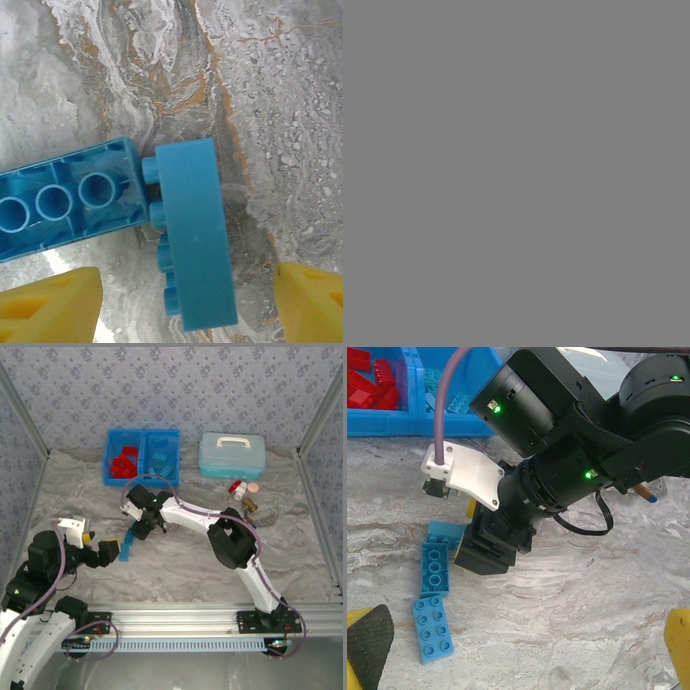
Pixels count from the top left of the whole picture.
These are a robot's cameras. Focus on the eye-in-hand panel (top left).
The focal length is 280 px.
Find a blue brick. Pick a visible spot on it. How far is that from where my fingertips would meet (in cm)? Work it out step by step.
Where the fingertips would meet: pixel (187, 277), depth ≈ 9.3 cm
Blue brick: pixel (194, 239), depth ≈ 9.2 cm
Ahead = object depth - fingertip depth = 9.2 - 9.3 = -0.1 cm
Right of the fingertips ≈ 0.2 cm
Down from the fingertips ≈ -1.3 cm
Straight-line distance = √(ahead² + right² + down²) = √((-0.1)² + 0.2² + (-1.3)²) = 1.3 cm
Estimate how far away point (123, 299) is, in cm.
12.4
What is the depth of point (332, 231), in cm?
12.5
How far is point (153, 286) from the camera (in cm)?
12.4
